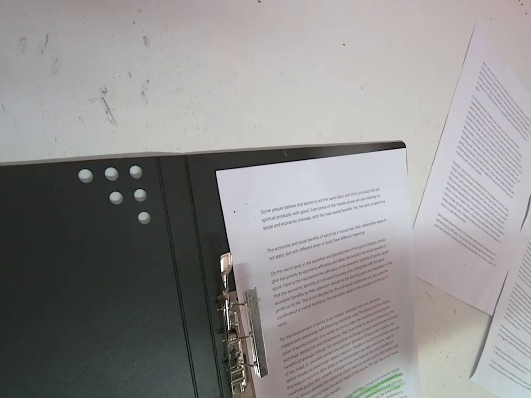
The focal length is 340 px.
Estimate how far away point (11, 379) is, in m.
0.205
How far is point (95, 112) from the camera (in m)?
0.218
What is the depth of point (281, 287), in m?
0.295
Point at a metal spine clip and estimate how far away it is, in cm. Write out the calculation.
Pixel: (246, 359)
Endpoints: (224, 334), (261, 329)
Size in pixels = sqrt((261 - 224)**2 + (334 - 329)**2) = 37 px
True size ~ 3.0 cm
Distance from the camera = focal length * true size / size in pixels = 340 * 3.0 / 37 = 27.6 cm
